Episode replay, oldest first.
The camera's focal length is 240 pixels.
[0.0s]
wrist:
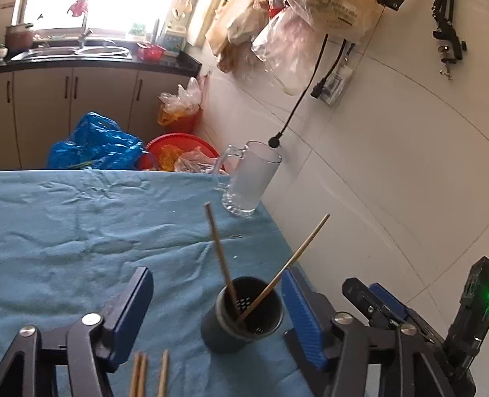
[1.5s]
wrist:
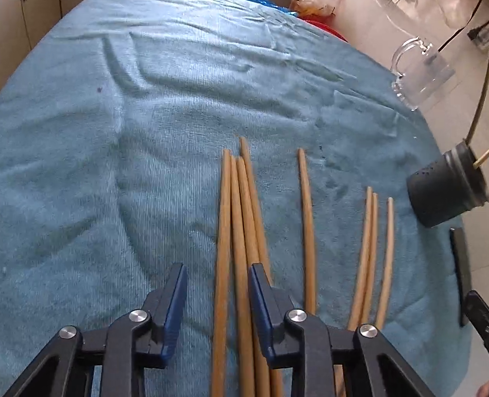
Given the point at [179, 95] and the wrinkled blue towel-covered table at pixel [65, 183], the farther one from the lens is the point at [179, 95].
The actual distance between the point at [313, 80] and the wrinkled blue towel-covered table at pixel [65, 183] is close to 27.6 centimetres.
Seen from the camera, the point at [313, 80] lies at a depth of 25.8 centimetres.
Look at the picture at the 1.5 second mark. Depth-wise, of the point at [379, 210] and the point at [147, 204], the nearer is the point at [147, 204].
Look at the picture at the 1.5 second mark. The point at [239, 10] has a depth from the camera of 29.4 centimetres.
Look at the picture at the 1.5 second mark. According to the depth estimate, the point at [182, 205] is 13.7 centimetres from the camera.
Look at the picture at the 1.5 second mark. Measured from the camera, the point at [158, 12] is 22.4 centimetres away.
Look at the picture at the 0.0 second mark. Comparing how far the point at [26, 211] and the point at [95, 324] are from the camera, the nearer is the point at [95, 324].
